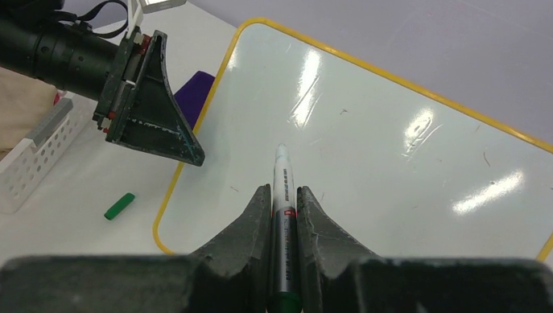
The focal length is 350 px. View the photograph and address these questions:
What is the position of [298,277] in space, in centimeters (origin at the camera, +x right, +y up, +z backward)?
(0.6, -3.3, -9.4)

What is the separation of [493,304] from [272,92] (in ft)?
1.085

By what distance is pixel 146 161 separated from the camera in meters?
0.518

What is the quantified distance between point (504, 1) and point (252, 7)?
505 mm

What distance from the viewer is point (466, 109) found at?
30.0cm

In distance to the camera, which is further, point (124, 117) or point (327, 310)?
point (124, 117)

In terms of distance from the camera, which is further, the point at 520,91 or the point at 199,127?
the point at 520,91

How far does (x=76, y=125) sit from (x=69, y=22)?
0.245 m

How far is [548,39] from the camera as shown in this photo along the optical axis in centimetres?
50.7

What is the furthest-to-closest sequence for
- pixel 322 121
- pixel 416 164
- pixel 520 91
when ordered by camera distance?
1. pixel 520 91
2. pixel 322 121
3. pixel 416 164

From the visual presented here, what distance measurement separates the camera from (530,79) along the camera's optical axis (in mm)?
548

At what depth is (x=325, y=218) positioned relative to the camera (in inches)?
4.16

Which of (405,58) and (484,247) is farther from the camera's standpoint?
(405,58)

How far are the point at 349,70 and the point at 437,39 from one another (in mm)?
370

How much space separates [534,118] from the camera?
22.59 inches

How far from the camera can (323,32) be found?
28.52 inches

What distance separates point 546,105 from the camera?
554 mm

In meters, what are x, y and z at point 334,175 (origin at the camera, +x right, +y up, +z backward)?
(0.056, -0.018, -0.335)

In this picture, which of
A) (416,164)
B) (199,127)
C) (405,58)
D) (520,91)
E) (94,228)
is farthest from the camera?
(405,58)

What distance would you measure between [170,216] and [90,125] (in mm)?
258

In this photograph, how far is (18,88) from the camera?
457 millimetres

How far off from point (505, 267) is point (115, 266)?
0.038 meters

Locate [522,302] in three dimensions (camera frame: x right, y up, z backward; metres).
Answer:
(0.022, -0.013, -0.031)
